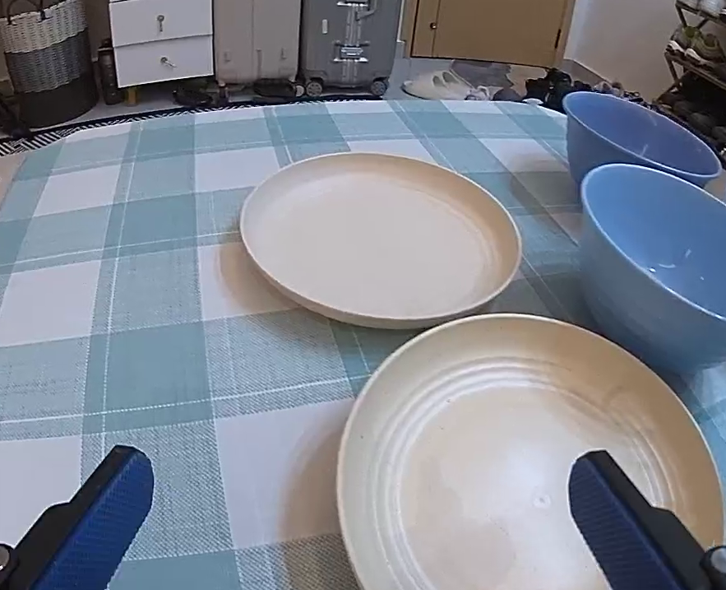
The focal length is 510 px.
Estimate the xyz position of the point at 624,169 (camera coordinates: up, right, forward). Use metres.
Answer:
(0.112, 0.230, 0.394)

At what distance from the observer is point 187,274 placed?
39.9cm

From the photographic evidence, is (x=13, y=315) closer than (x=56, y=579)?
No

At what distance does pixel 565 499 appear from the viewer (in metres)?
0.266

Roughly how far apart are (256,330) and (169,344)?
0.064 m

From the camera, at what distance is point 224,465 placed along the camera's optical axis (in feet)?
0.916

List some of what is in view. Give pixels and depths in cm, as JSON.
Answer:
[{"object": "ribbed cream plate", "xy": [529, 506], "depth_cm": 26.2}, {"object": "checked tablecloth", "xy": [110, 300], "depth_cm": 36.8}]

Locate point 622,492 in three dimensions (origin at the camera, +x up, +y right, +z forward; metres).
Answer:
(-0.041, 0.054, 0.090)

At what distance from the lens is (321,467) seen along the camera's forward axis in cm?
28.6

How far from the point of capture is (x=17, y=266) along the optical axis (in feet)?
1.271

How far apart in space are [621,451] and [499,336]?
0.115m

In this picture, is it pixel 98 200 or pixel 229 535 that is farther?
pixel 98 200

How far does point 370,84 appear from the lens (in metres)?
2.136

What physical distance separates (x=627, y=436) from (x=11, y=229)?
1.891 ft

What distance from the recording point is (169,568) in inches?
8.94

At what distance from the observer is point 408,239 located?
446 mm

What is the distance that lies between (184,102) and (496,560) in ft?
7.136

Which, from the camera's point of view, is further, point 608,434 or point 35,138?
point 35,138
